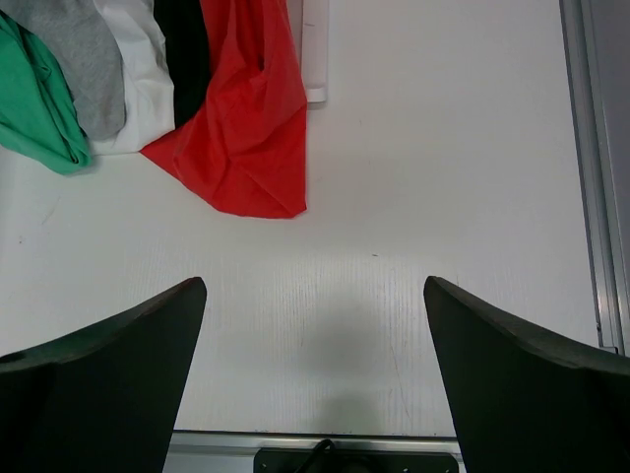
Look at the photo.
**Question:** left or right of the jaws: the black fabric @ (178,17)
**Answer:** left

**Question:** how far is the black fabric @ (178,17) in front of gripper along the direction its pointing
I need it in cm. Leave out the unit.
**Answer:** 31.8

